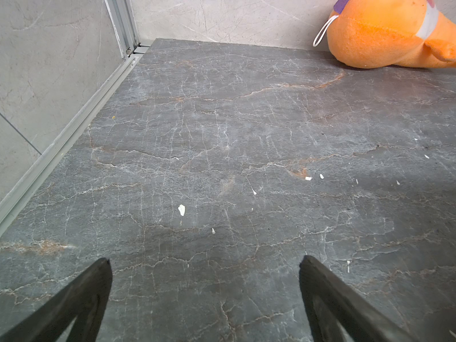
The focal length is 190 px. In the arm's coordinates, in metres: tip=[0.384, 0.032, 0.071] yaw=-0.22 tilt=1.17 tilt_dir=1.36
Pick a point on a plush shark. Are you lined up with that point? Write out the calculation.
Plush shark: at (394, 35)
Spot straight below the gripper: (206, 292)
Error right in the image ~ 0.232 m
Error up in the image ~ 0.237 m
Image right, in the arm's axes = (cos(yaw), sin(yaw)) = (cos(-0.22), sin(-0.22)) = (0.976, -0.218)
Image up, in the arm's axes = (-sin(yaw), cos(yaw)) = (0.218, 0.976)
Move = error right * image right + error up * image up = 0.232 * (0.976, -0.218) + 0.237 * (0.218, 0.976) = (0.278, 0.181) m
New position = tip + move = (0.384, 0.032) + (0.278, 0.181) = (0.662, 0.213) m
Distance to move = sqrt(0.278**2 + 0.181**2) = 0.332 m
Lined up (within 0.02 m)? 0.332 >= 0.02, so no
